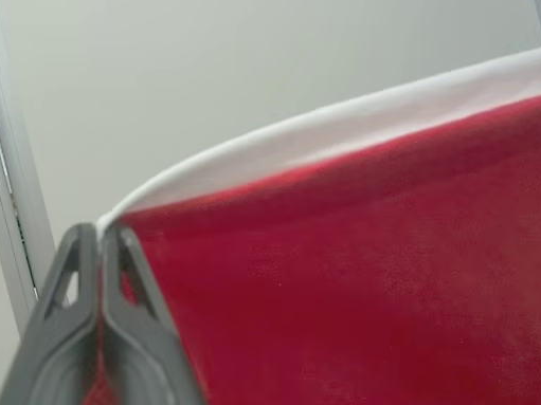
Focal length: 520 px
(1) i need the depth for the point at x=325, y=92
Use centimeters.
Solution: Depth: 87 centimeters.
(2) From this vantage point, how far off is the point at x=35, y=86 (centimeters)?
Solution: The depth is 65 centimeters.
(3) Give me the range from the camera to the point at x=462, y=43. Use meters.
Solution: 1.03 meters.
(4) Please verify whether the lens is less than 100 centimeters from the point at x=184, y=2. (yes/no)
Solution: yes
